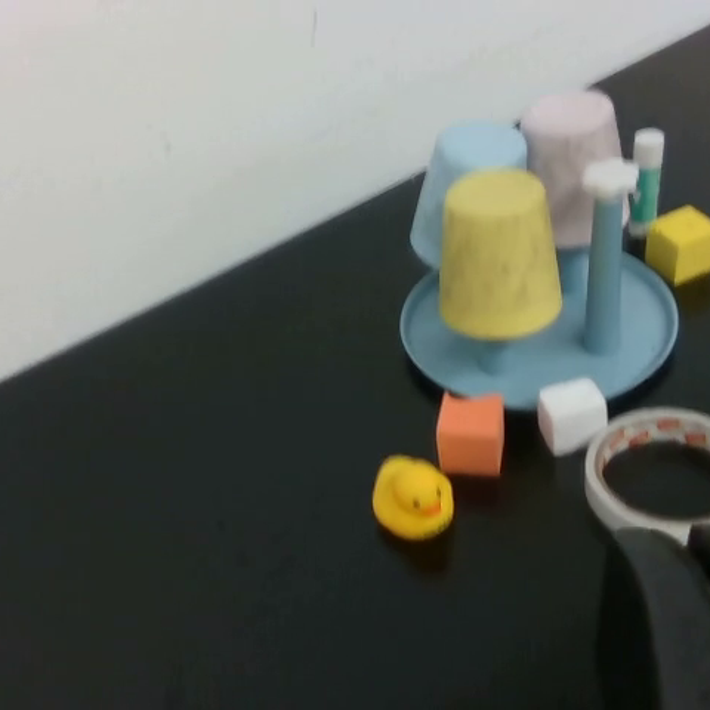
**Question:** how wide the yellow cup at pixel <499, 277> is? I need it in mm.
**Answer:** 69 mm

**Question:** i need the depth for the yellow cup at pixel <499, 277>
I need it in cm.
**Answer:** About 54.4 cm.

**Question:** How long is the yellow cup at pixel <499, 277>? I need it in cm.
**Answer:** It's 10.3 cm long.

